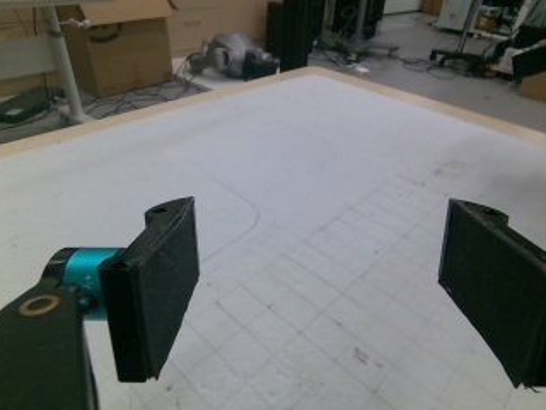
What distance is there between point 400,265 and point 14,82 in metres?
2.482

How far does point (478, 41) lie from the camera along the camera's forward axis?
3.578 m

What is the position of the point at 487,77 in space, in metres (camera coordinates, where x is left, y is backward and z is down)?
(-1.754, -2.961, -1.041)

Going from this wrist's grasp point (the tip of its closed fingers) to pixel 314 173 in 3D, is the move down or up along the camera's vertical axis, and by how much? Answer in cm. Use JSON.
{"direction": "up", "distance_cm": 3.7}

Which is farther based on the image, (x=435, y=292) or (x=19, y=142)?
(x=19, y=142)

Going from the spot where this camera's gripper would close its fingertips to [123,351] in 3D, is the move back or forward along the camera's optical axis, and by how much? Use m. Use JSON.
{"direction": "back", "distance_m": 0.042}

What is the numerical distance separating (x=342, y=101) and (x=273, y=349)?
0.388 m

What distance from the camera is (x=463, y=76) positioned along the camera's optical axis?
9.701 ft

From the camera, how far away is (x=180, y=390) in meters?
0.173

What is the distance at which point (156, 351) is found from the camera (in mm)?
75

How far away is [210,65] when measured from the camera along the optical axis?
2.487 m

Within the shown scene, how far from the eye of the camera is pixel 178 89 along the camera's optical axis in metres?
2.376

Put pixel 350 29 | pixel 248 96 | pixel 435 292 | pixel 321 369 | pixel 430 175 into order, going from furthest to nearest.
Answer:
pixel 350 29 > pixel 248 96 > pixel 430 175 > pixel 435 292 > pixel 321 369

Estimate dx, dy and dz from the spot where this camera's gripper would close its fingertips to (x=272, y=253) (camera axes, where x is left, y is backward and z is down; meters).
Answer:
(0.013, -0.138, 0.025)

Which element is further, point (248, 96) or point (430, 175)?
point (248, 96)

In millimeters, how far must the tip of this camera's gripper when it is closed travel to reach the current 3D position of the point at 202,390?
110

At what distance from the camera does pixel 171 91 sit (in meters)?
2.331

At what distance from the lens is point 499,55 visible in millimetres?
3081

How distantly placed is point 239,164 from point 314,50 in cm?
326.3

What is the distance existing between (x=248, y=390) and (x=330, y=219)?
0.475 ft

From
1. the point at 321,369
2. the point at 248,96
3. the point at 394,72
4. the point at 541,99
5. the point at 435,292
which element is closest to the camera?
the point at 321,369

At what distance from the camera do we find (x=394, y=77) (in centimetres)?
283.3

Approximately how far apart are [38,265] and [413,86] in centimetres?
285.4

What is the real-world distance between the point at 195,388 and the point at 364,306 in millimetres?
103

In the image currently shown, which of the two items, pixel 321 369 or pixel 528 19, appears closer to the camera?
pixel 321 369

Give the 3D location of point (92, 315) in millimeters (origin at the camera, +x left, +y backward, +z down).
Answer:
(37, -76, 22)

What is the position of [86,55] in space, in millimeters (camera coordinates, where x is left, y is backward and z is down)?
(1033, -2070, -828)
